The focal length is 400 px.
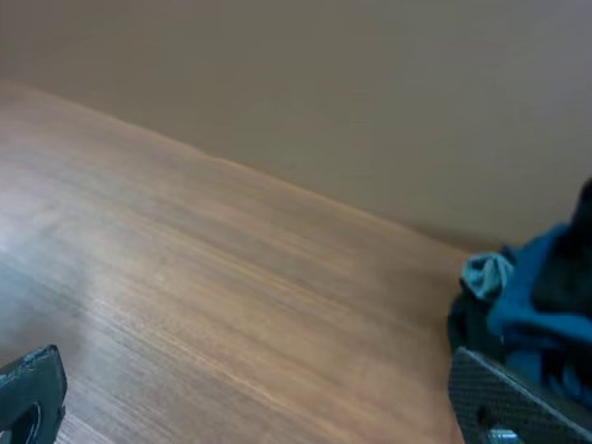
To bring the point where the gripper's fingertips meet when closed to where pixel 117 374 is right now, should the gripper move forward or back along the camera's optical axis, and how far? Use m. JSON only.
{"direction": "forward", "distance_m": 0.206}

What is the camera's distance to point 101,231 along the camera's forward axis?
17.27 inches

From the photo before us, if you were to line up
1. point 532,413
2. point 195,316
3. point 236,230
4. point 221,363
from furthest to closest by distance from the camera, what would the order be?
point 236,230 → point 195,316 → point 221,363 → point 532,413

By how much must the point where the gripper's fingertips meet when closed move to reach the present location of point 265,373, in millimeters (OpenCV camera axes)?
(-19, 93, 243)

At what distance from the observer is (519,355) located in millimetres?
334

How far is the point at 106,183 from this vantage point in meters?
0.527

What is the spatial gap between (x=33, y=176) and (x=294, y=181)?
0.373 meters

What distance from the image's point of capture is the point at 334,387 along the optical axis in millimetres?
343

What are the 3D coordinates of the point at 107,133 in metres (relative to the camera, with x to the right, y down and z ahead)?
(-0.319, -0.150, 0.655)

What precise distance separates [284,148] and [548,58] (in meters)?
0.350

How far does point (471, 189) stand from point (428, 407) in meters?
0.319

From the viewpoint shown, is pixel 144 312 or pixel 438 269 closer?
pixel 144 312

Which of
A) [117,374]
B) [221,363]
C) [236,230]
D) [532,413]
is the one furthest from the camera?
[236,230]

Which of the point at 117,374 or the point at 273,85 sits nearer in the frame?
the point at 117,374

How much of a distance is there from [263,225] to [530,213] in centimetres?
35.5

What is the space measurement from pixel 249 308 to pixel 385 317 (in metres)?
0.148

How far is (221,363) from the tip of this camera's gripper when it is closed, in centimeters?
26.0

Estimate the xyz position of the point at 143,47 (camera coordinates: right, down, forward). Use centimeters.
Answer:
(-24.9, -28.6, 63.4)

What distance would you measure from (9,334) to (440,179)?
1.733ft

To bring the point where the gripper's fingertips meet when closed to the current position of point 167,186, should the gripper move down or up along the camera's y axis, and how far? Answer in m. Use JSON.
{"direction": "up", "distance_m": 0.084}

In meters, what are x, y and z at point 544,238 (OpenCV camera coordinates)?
(0.241, 0.016, 0.405)

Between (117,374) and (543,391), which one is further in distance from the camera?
(117,374)

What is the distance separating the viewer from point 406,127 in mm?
554

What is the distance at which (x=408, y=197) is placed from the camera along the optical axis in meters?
0.598

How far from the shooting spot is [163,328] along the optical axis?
0.348 meters

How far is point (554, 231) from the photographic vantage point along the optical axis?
402 mm

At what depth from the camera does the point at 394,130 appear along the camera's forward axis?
561 millimetres
